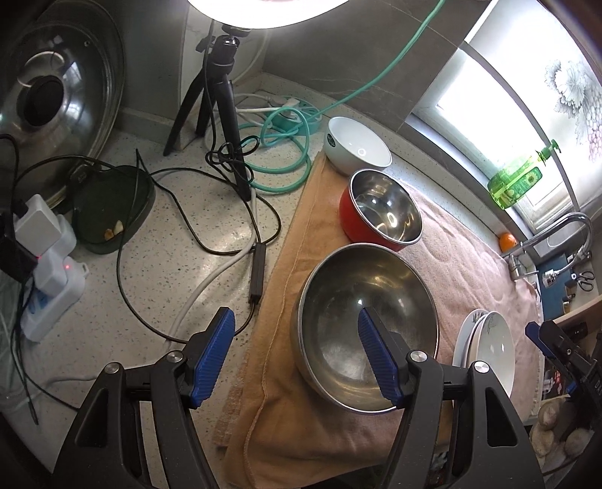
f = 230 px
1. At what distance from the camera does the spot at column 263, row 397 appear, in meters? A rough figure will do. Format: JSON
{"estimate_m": 0.17}
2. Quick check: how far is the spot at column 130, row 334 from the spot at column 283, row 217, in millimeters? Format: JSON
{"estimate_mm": 238}
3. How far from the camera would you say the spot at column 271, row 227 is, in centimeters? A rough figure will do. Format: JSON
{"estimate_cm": 29}
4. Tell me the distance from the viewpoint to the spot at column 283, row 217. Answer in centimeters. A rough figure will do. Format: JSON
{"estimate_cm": 31}
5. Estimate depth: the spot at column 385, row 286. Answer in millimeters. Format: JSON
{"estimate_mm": 210}
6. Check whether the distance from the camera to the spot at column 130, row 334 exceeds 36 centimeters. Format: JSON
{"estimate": false}
